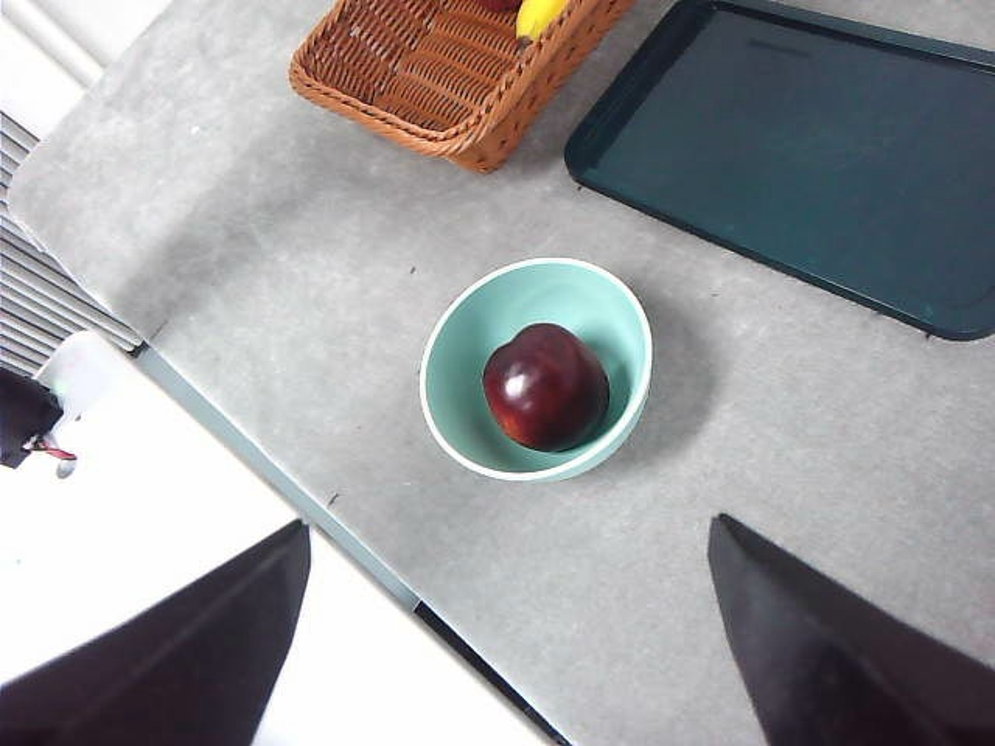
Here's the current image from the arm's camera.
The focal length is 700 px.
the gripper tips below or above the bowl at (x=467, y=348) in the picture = Below
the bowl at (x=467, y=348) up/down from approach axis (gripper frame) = Down 0.06 metres
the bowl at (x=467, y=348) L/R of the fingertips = Left
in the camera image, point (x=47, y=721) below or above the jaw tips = Below
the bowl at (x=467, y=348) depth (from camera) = 0.39 metres
